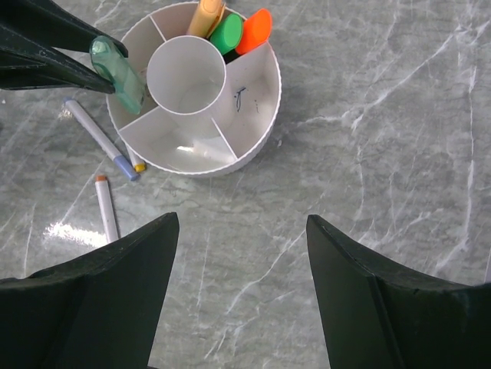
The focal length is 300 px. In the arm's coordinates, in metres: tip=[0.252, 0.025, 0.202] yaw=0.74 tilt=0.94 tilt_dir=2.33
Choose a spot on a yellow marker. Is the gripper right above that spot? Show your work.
Yellow marker: at (209, 13)
Where the gripper would land: (253, 209)
Gap right in the image ≈ -0.027 m
Gap up in the image ≈ 0.144 m
Image right, in the arm's axes = (cos(yaw), sin(yaw)) = (cos(0.74), sin(0.74)) = (0.738, 0.674)
Image up, in the arm's axes = (-sin(yaw), cos(yaw)) = (-0.674, 0.738)
Move = gap right · image right + gap up · image up = -0.027 · (0.738, 0.674) + 0.144 · (-0.674, 0.738) = (-0.117, 0.088) m
Goal = tip + move = (0.252, 0.025) + (-0.117, 0.088) = (0.135, 0.113) m
Length of the move = √((-0.117)² + 0.088²) = 0.146 m
Lined up (within 0.02 m)? 0.146 ≥ 0.02, so no
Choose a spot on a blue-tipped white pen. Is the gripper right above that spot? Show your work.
Blue-tipped white pen: at (72, 105)
Where the gripper would land: (253, 209)
Gap right in the image ≈ -0.206 m
Gap up in the image ≈ 0.119 m
Image right, in the arm's axes = (cos(yaw), sin(yaw)) = (cos(0.74), sin(0.74)) = (0.738, 0.674)
Image up, in the arm's axes = (-sin(yaw), cos(yaw)) = (-0.674, 0.738)
Move = gap right · image right + gap up · image up = -0.206 · (0.738, 0.674) + 0.119 · (-0.674, 0.738) = (-0.232, -0.051) m
Goal = tip + move = (0.252, 0.025) + (-0.232, -0.051) = (0.020, -0.026) m
Length of the move = √((-0.232)² + (-0.051)²) = 0.238 m
Lined up (within 0.02 m)? 0.238 ≥ 0.02, so no
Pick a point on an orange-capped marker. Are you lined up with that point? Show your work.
Orange-capped marker: at (258, 26)
Where the gripper would land: (253, 209)
Gap right in the image ≈ 0.008 m
Gap up in the image ≈ 0.143 m
Image right, in the arm's axes = (cos(yaw), sin(yaw)) = (cos(0.74), sin(0.74)) = (0.738, 0.674)
Image up, in the arm's axes = (-sin(yaw), cos(yaw)) = (-0.674, 0.738)
Move = gap right · image right + gap up · image up = 0.008 · (0.738, 0.674) + 0.143 · (-0.674, 0.738) = (-0.090, 0.111) m
Goal = tip + move = (0.252, 0.025) + (-0.090, 0.111) = (0.162, 0.136) m
Length of the move = √((-0.090)² + 0.111²) = 0.143 m
Lined up (within 0.02 m)? 0.143 ≥ 0.02, so no
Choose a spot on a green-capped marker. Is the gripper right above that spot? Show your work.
Green-capped marker: at (225, 38)
Where the gripper would land: (253, 209)
Gap right in the image ≈ -0.016 m
Gap up in the image ≈ 0.132 m
Image right, in the arm's axes = (cos(yaw), sin(yaw)) = (cos(0.74), sin(0.74)) = (0.738, 0.674)
Image up, in the arm's axes = (-sin(yaw), cos(yaw)) = (-0.674, 0.738)
Move = gap right · image right + gap up · image up = -0.016 · (0.738, 0.674) + 0.132 · (-0.674, 0.738) = (-0.101, 0.087) m
Goal = tip + move = (0.252, 0.025) + (-0.101, 0.087) = (0.151, 0.112) m
Length of the move = √((-0.101)² + 0.087²) = 0.133 m
Lined up (within 0.02 m)? 0.133 ≥ 0.02, so no
